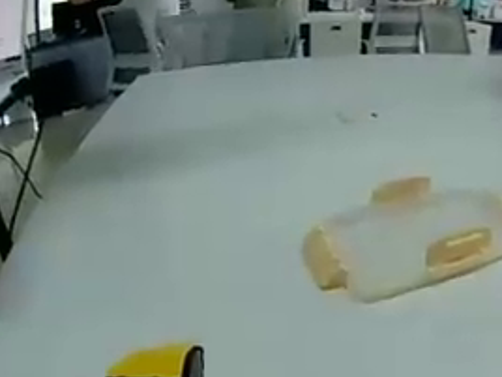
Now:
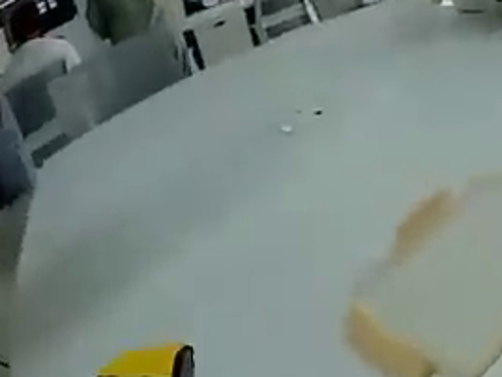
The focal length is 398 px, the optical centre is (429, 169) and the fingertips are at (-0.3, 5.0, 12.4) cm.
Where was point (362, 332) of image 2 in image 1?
[312, 246]
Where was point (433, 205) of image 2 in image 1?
[409, 186]
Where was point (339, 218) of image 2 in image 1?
[345, 181]
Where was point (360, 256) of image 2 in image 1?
[342, 203]
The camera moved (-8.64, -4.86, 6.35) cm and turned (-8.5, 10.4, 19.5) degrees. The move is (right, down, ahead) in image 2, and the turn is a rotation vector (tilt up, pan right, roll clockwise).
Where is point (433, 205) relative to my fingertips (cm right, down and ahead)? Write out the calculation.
Same point in image 1: (409, 186)
Lens distortion: small
Corrected for the turn = (409, 186) rotated by (8.5, -10.4, -19.5) degrees = (333, 146)
Disparity in x = 333 - 433 = -100 px
Pixels from centre = 333 - 429 = -96 px
Depth = (focal length · move right - pixels from centre · move ahead) / disparity = (398 · (-8.64) - (-96) · 6.35) / (-100) = (-3438.72 - (-609.6)) / (-100) = -2829.12 / (-100) = 28.3 cm
Right of the camera = (x - centre x) · depth / focal length = (433 - 429) · 28.3 / 398 = 0.3 cm
Down from the camera = (y - centre y) · depth / focal length = (205 - 169) · 28.3 / 398 = 2.6 cm
Offset = (right, down, depth) - fingertips = (0.3, 2.6, 28.3) - (-0.3, 5.0, 12.4) = (0.6, -2.4, 15.9) cm
Between the fingers? no
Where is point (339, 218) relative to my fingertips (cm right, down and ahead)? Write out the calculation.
Same point in image 1: (345, 181)
Lens distortion: small
Corrected for the turn = (345, 181) rotated by (8.5, -10.4, -19.5) degrees = (266, 164)
Disparity in x = 266 - 339 = -73 px
Pixels from centre = 266 - 429 = -163 px
Depth = (focal length · move right - pixels from centre · move ahead) / disparity = (398 · (-8.64) - (-163) · 6.35) / (-73) = (-3438.72 - (-1035.05)) / (-73) = -2403.67 / (-73) = 32.9 cm
Right of the camera ≈ -7.6 cm
Down from the camera ≈ 4.1 cm
Offset = (right, down, depth) - fingertips = (-7.6, 4.1, 32.9) - (-0.3, 5.0, 12.4) = (-7.3, -0.9, 20.5) cm
Between the fingers? no
